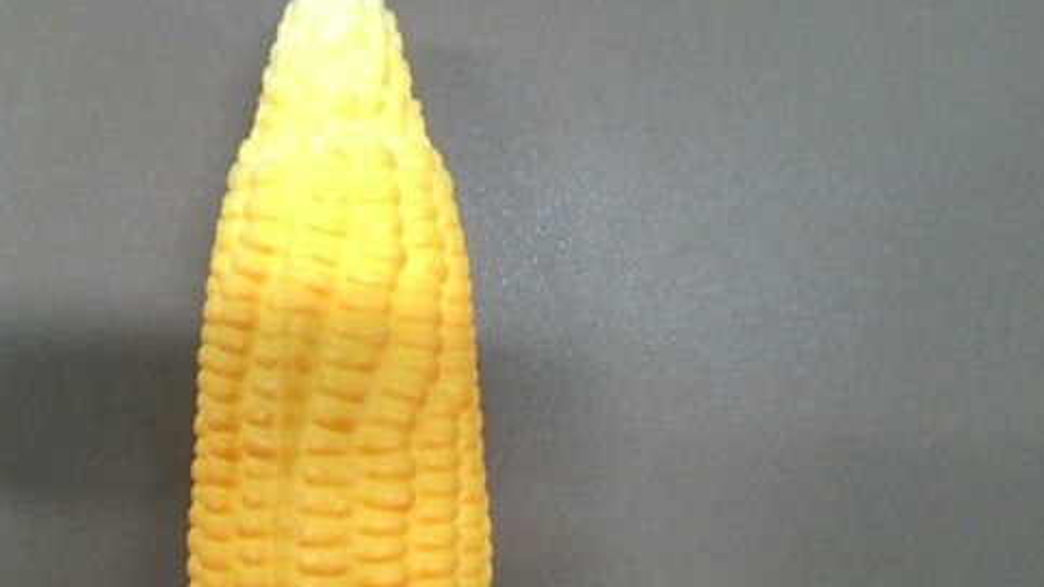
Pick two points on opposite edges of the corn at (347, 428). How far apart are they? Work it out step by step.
Actual size ≈ 4.3 cm
Opposite edges: (196, 428), (479, 428)
Size in pixels = 479 - 196 = 283 px
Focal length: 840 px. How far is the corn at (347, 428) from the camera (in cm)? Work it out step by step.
Distance = focal length · actual size / size in pixels = 840 · 4.3 / 283 = 12.8 cm
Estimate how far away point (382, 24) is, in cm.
12.7
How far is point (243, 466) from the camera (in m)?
0.122
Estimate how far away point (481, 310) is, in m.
0.151
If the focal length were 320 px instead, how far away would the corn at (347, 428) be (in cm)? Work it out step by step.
Distance = focal length · actual size / size in pixels = 320 · 4.3 / 283 = 4.9 cm
